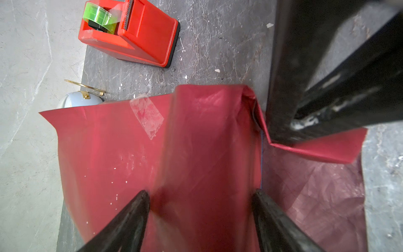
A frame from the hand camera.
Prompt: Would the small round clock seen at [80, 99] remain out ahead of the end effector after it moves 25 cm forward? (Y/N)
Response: N.

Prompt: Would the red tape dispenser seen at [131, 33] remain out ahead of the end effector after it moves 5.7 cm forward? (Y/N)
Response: Y.

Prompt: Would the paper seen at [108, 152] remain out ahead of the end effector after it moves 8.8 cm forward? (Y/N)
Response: N.

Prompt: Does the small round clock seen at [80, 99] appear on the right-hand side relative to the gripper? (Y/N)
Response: N.

